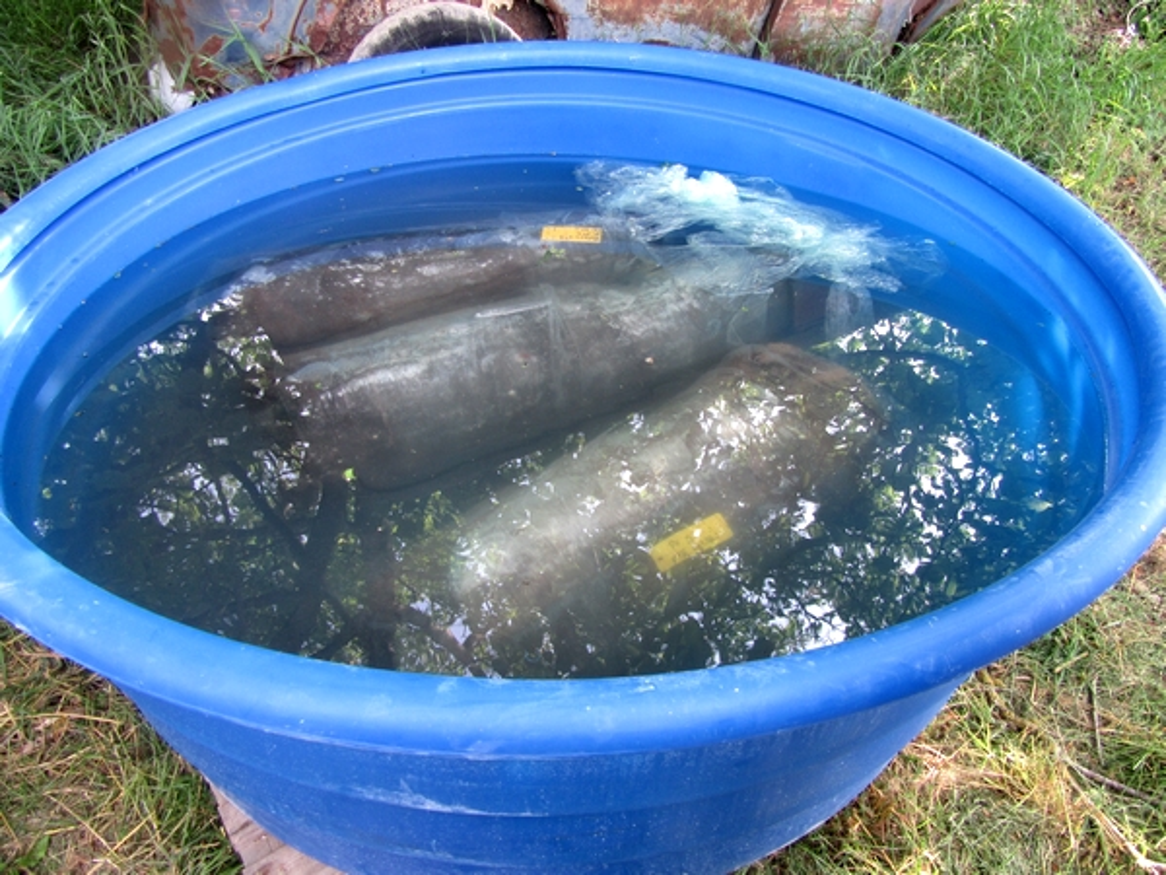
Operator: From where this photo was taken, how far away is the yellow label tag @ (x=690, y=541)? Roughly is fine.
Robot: roughly 144 centimeters
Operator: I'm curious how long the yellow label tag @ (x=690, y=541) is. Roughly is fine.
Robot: roughly 9 centimeters
